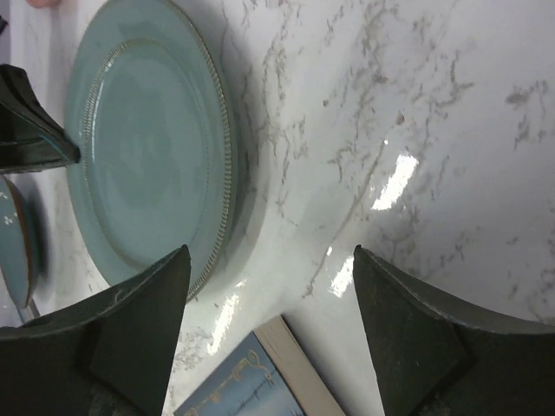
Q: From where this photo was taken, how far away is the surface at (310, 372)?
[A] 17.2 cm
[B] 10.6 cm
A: [A] 17.2 cm
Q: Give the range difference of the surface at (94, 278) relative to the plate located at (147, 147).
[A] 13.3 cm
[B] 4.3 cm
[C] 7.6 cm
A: [A] 13.3 cm
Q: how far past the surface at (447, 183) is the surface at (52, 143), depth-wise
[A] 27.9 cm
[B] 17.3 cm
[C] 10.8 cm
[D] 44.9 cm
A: [B] 17.3 cm
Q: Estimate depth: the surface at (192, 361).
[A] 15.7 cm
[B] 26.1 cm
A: [B] 26.1 cm
